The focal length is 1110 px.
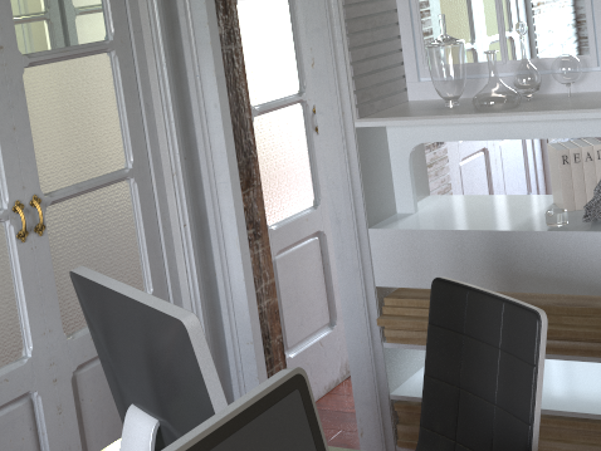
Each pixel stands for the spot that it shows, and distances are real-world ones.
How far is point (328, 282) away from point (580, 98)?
166 cm

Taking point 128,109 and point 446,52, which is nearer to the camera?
point 446,52

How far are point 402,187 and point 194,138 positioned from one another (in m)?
0.73

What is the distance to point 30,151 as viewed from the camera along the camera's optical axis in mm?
3299

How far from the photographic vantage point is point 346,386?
183 inches

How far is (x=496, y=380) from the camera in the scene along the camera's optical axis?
2.50 m

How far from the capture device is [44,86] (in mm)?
3351

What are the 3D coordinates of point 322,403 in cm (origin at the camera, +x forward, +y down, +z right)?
(450, 69, 9)

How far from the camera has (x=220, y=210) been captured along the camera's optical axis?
384 centimetres

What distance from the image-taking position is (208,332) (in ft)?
12.7

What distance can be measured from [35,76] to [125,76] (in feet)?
1.15

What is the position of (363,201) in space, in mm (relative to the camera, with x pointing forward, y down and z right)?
(3517, -75, 199)

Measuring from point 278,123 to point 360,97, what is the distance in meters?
0.90

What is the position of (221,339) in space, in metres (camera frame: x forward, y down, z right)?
(3.97, 0.39, -0.26)

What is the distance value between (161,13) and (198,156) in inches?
20.1

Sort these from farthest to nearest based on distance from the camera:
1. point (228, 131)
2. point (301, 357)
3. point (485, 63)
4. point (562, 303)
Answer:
point (301, 357), point (228, 131), point (485, 63), point (562, 303)

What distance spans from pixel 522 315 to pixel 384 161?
129 cm

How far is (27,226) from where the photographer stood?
330 centimetres

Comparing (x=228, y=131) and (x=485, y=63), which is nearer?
(x=485, y=63)

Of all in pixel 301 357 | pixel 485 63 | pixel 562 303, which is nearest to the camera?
pixel 562 303

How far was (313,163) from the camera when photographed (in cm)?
450

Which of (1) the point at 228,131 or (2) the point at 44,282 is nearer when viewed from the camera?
(2) the point at 44,282

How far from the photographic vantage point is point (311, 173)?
14.8 ft
